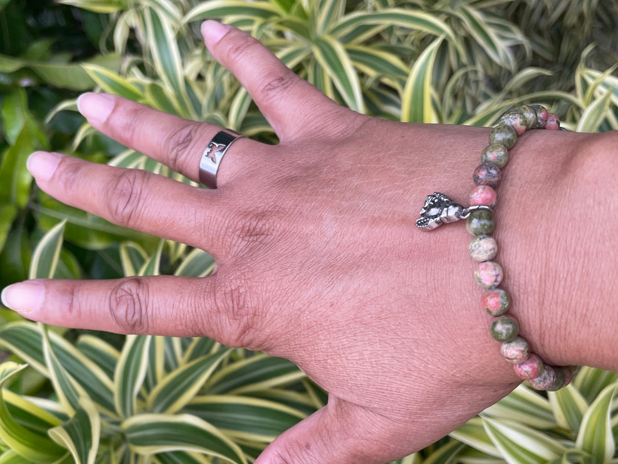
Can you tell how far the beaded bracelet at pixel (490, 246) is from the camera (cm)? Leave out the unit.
17.0

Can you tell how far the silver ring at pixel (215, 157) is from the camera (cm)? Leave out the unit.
23.1

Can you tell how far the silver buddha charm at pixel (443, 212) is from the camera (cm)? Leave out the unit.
18.0

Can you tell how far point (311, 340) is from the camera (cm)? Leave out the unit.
19.6

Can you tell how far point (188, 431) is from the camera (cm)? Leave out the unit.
25.9

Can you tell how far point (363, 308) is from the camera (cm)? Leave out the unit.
18.7

